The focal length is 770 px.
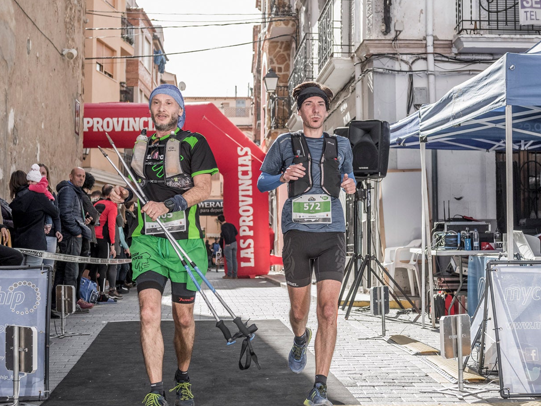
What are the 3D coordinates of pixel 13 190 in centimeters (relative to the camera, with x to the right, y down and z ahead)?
(-323, -16, 990)

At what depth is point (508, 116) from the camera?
6.25 m

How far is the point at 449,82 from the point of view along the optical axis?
13.4m

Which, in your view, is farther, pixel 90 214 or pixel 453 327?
pixel 90 214

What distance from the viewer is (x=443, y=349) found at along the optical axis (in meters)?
5.35

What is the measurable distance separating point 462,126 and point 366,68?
462cm

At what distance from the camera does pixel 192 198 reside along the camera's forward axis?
4936 millimetres

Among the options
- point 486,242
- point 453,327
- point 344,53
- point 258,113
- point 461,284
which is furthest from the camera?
point 258,113

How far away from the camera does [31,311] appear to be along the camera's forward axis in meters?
5.30

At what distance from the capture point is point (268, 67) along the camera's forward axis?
29.3 m

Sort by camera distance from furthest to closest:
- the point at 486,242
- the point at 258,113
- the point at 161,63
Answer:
the point at 161,63 > the point at 258,113 > the point at 486,242

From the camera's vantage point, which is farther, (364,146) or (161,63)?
(161,63)

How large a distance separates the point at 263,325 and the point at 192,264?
4523 millimetres

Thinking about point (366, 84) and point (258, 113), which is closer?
point (366, 84)

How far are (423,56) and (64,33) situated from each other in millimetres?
8868

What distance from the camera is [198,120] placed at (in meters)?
19.0

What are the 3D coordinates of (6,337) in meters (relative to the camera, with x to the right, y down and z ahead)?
(-1.65, 0.84, 4.94)

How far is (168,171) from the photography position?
4994 mm

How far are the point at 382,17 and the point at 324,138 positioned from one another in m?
8.78

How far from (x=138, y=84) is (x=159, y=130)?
4234 centimetres

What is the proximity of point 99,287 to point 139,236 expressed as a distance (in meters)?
9.44

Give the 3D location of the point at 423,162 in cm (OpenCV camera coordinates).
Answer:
(193, -51, 968)

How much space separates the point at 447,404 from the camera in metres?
5.12
